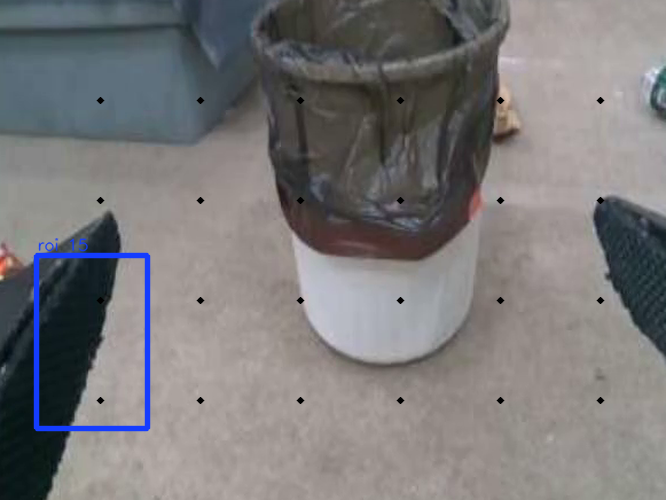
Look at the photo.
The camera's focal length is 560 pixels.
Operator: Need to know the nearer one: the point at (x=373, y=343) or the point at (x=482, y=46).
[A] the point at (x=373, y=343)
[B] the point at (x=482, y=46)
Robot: [B] the point at (x=482, y=46)
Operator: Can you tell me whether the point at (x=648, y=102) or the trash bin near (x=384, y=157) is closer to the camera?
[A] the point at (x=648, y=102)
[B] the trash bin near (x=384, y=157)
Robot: [B] the trash bin near (x=384, y=157)
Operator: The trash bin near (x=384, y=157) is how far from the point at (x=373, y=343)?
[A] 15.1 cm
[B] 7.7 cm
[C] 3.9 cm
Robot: [A] 15.1 cm
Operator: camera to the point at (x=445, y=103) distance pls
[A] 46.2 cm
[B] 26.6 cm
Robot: [A] 46.2 cm
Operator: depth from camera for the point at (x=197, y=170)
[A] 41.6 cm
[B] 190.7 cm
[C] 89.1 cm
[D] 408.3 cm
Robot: [C] 89.1 cm
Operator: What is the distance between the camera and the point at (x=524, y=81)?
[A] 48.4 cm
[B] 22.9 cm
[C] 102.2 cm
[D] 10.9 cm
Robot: [C] 102.2 cm
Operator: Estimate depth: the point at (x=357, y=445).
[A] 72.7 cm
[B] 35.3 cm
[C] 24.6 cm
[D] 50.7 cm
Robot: [D] 50.7 cm
